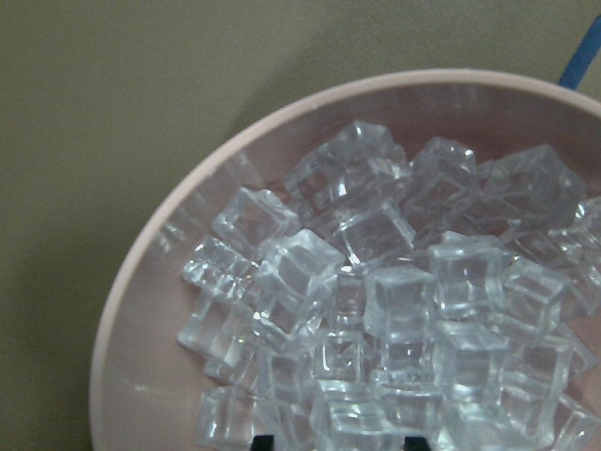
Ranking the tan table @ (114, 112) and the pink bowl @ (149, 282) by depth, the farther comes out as the tan table.
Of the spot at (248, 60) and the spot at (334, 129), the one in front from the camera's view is the spot at (334, 129).
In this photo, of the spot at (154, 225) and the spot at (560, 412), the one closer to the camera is the spot at (154, 225).
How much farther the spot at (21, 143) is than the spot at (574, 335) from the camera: 0.03 metres.
